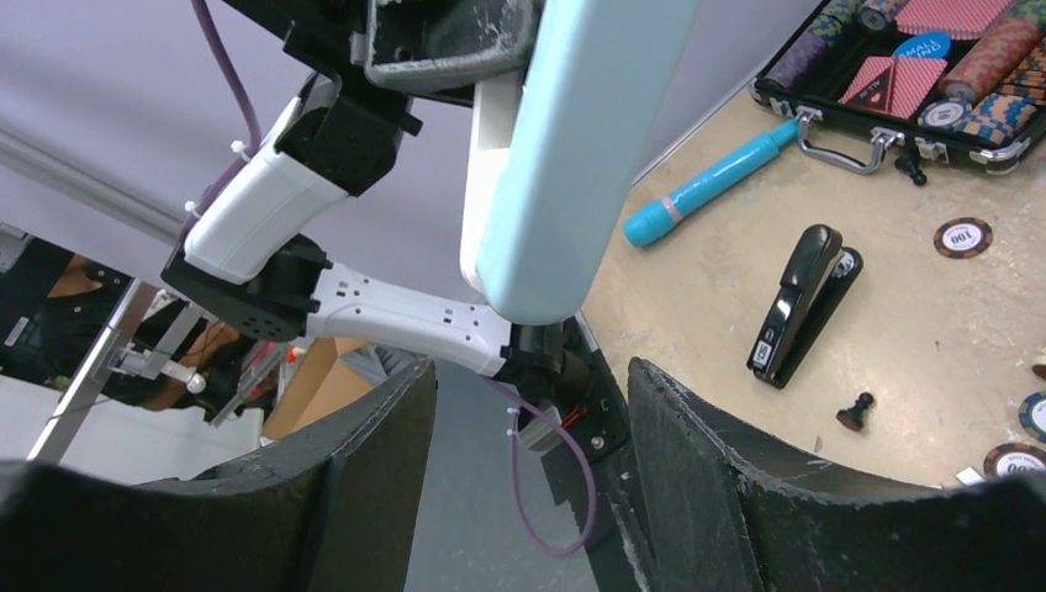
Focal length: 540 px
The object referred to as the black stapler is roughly 5.6 inches long.
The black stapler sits 18.5 inches from the camera.
